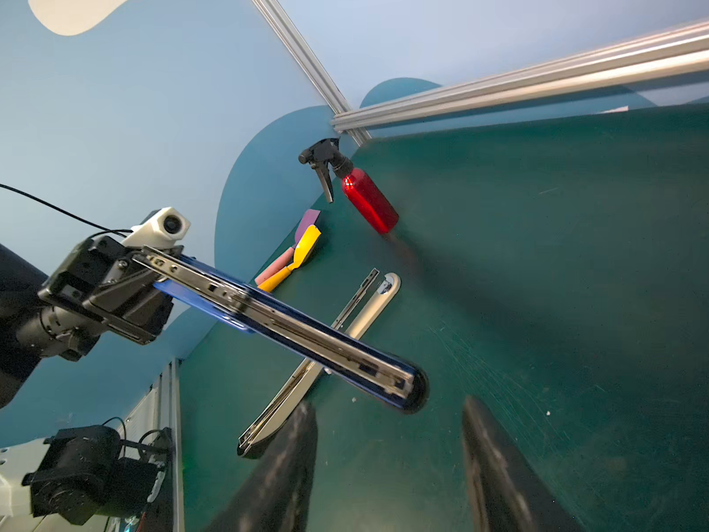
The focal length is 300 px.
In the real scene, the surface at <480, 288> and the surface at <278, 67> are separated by 70.4cm, point to point.
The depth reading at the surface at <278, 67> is 72.5cm.
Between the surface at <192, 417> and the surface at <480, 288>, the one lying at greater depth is the surface at <192, 417>.
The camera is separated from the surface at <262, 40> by 69.5cm.
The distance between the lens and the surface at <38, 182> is 59.7cm.
